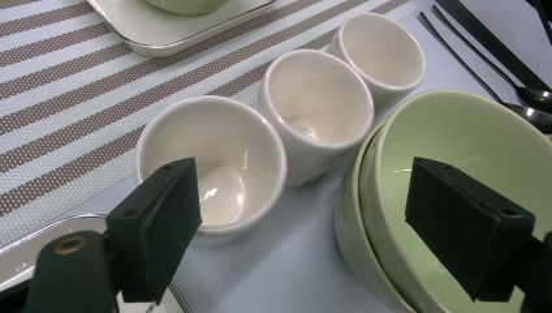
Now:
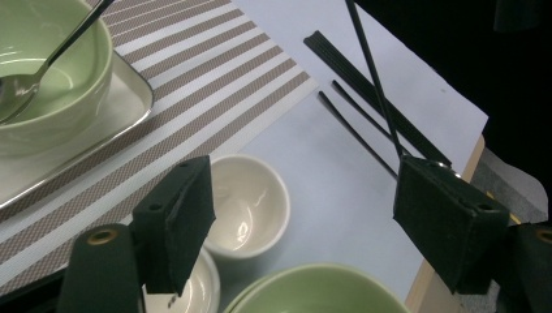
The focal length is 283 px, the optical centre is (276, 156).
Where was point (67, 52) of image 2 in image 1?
out of view
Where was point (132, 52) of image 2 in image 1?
out of view
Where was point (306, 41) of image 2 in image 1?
out of view
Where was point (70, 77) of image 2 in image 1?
out of view
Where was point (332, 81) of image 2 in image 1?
[432, 6]
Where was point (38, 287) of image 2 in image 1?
on the gripper
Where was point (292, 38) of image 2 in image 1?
out of view
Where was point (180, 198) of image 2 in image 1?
on the gripper
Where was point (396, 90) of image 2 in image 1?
[496, 23]
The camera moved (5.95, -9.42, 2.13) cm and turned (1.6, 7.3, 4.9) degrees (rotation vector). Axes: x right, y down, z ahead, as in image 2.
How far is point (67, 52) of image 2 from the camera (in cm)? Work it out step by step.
Match in image 1: out of view, so can't triangulate
Depth by eye ≈ 21.5 cm
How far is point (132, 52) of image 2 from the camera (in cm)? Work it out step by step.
Match in image 1: out of view, so can't triangulate
Depth by eye ≈ 26.5 cm
